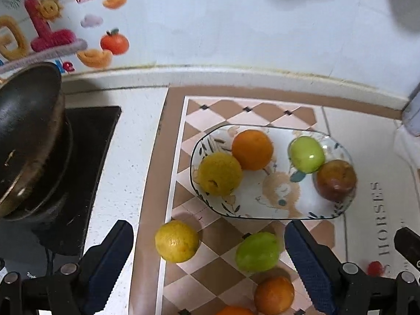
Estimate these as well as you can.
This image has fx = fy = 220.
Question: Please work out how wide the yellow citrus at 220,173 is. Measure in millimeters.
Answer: 60 millimeters

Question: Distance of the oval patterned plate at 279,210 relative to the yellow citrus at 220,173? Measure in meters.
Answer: 0.108 meters

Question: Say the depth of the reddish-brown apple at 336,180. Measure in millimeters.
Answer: 283 millimeters

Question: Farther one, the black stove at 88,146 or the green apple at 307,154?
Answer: the black stove

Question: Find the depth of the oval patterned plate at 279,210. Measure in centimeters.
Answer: 31.2 centimeters

